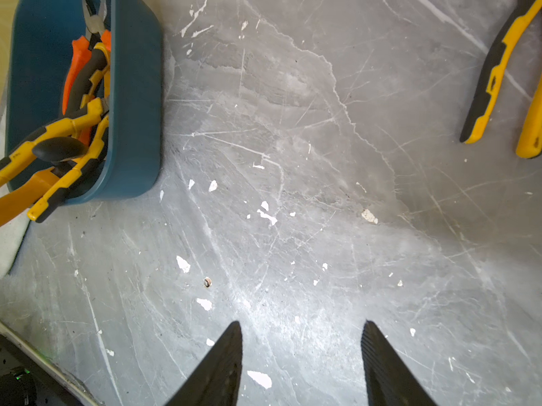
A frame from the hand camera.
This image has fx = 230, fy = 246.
> Camera-to-point 231,282 range?
1. 24.4 cm 2. 12.1 cm 3. 3.0 cm 4. 6.0 cm
1.
> What depth would a depth sensor at the camera report for point 486,139?
1. 16.4 cm 2. 8.1 cm
1.
> the depth at point 193,277?
1. 26.2 cm 2. 54.7 cm
1.
> Between point 493,227 and point 435,16, what's closest to the camera?
1. point 493,227 2. point 435,16
1.
> Give me the range from the camera to point 237,36.
1. 48.1 cm 2. 26.0 cm 3. 89.1 cm 4. 165.1 cm
2.
